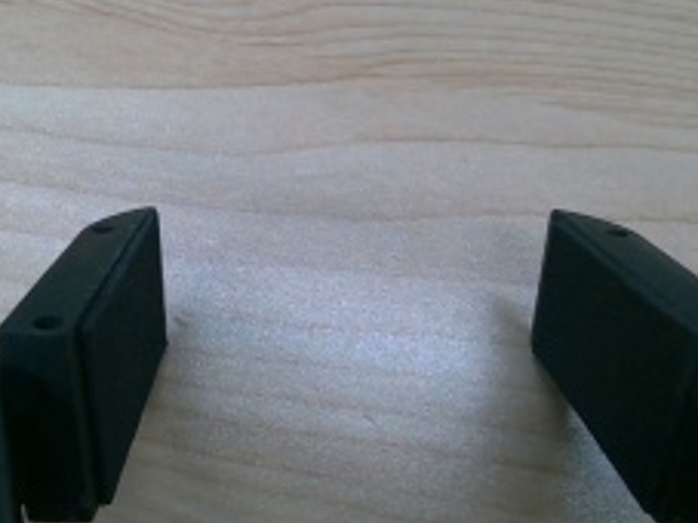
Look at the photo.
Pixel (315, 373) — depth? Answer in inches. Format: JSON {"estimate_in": 4.2}
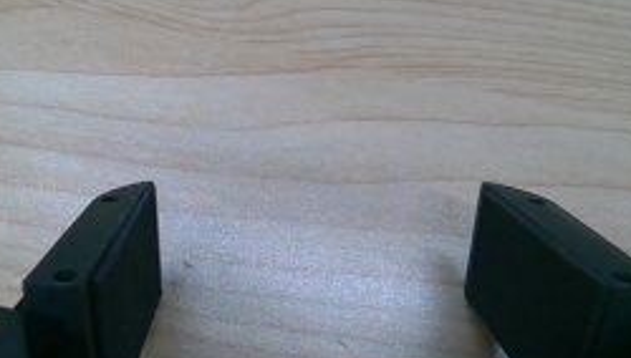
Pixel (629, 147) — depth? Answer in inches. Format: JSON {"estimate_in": 5.3}
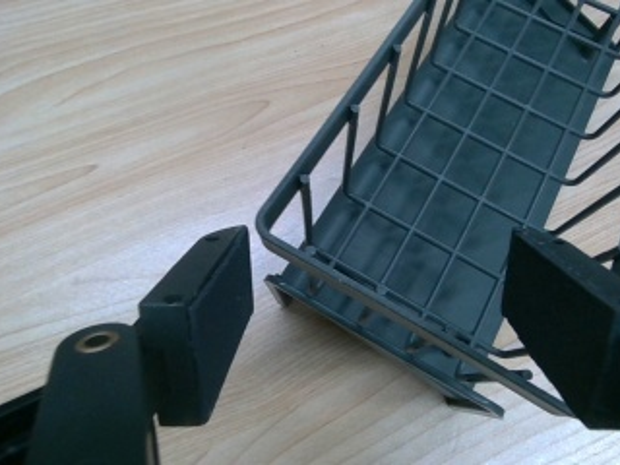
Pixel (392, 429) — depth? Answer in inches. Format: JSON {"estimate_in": 7.2}
